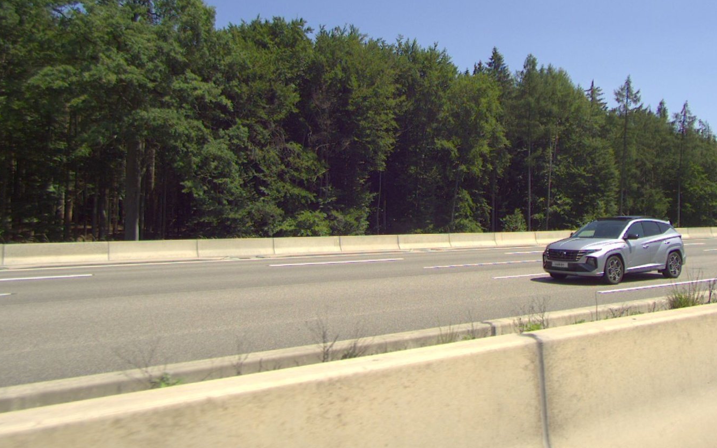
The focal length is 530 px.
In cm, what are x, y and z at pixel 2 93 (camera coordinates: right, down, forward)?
(-2786, -984, 4137)

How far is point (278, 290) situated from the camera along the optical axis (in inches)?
474

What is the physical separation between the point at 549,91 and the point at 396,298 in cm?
6960

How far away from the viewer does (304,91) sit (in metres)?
57.3

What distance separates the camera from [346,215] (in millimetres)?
51597

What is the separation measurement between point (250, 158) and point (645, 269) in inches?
1735

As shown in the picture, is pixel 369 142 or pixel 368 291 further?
pixel 369 142

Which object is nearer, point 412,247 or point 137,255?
point 137,255

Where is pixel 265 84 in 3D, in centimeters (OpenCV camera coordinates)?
(-835, -1200, 4695)

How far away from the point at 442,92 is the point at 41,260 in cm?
5042

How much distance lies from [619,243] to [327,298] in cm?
815

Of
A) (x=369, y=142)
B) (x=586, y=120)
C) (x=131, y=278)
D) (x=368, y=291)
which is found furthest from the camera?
(x=586, y=120)

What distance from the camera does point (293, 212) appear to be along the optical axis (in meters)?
53.8

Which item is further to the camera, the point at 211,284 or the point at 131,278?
the point at 131,278

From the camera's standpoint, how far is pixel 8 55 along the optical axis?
4107 centimetres

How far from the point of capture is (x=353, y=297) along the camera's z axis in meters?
11.0

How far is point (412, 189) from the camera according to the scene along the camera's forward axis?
62.4 meters

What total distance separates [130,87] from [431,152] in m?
40.1

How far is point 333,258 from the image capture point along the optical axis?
69.6 feet

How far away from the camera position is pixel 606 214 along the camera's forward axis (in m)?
73.2

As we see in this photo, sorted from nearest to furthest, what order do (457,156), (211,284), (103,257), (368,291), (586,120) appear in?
(368,291) → (211,284) → (103,257) → (457,156) → (586,120)

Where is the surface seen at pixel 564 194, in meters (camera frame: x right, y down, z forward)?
(28.36, -3.90, 72.05)

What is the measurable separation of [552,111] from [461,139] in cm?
1974
